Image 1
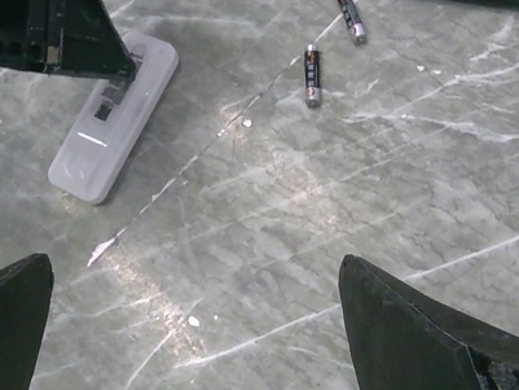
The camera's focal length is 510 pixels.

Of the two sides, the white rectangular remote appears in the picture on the left.
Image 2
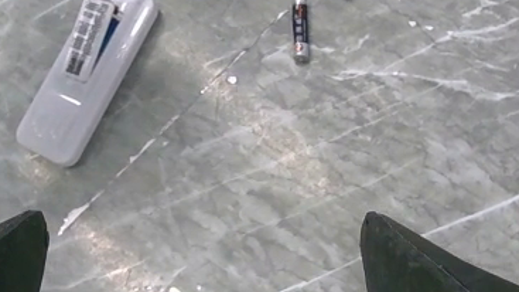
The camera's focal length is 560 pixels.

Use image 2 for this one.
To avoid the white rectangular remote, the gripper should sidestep right.
